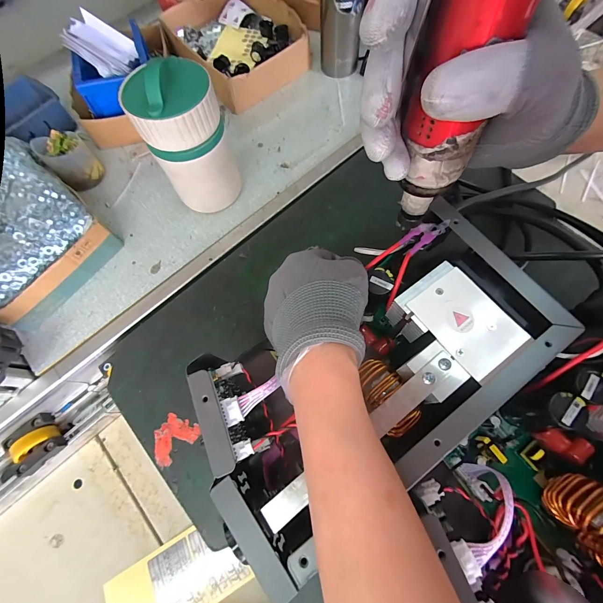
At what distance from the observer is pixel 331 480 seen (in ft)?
0.460

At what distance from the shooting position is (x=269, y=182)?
1.488ft

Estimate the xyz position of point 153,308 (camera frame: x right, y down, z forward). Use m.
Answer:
(-0.192, 0.009, 0.383)

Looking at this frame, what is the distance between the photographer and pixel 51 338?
0.379m

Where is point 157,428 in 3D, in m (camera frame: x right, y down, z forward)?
(-0.162, 0.143, 0.333)

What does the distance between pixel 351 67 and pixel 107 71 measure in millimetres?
383

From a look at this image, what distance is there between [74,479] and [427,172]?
538 mm

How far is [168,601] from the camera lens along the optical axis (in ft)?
1.140

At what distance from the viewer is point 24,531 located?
0.376 meters

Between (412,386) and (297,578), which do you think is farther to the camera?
(412,386)

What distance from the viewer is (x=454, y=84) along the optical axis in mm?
114

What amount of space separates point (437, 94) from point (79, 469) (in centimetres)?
54.6

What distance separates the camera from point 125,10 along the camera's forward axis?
2.052 ft

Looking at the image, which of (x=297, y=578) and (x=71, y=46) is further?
(x=71, y=46)

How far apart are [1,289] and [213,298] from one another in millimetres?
230

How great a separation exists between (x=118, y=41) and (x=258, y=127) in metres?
0.229

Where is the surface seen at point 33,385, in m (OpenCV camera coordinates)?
(-0.327, 0.103, 0.363)

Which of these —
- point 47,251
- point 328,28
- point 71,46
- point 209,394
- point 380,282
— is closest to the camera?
point 209,394

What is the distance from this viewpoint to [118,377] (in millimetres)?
356

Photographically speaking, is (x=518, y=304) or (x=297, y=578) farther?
(x=518, y=304)

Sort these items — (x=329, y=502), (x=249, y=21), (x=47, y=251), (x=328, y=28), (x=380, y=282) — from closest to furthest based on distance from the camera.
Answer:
1. (x=329, y=502)
2. (x=380, y=282)
3. (x=47, y=251)
4. (x=328, y=28)
5. (x=249, y=21)

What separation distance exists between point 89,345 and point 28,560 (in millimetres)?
276

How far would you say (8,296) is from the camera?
0.339 meters
